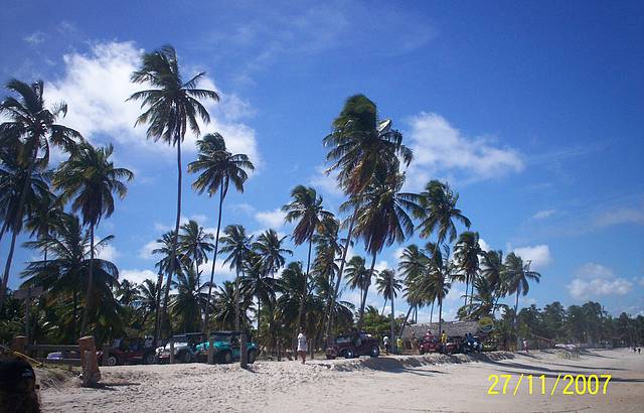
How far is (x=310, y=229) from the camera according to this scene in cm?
4406

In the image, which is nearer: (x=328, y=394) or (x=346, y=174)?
(x=328, y=394)

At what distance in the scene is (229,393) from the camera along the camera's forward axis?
1563 cm

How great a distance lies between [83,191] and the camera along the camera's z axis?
3744cm

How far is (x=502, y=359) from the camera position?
149ft

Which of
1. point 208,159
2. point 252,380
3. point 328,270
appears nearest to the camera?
point 252,380

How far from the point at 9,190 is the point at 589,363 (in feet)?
171

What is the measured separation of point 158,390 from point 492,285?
2476 inches

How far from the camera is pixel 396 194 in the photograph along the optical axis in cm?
3678

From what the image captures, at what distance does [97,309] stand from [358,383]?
90.4 feet

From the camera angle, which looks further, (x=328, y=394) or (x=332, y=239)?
(x=332, y=239)

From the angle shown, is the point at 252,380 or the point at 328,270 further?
the point at 328,270

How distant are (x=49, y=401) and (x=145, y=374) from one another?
5552 millimetres

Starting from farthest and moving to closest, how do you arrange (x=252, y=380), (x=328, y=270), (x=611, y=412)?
(x=328, y=270) > (x=252, y=380) > (x=611, y=412)

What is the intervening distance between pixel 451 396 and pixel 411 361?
14256 millimetres

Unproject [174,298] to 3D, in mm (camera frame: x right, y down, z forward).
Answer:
(-15826, 9885, 53188)

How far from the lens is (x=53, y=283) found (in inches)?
1515

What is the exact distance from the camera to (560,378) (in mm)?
27672

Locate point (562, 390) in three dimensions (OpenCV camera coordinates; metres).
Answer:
(10.15, 7.74, 20.88)

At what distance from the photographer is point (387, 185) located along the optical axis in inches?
1458

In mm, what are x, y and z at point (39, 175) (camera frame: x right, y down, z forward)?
(-20831, -2265, 36562)

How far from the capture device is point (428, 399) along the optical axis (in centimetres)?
1636

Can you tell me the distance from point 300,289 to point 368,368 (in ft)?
89.8
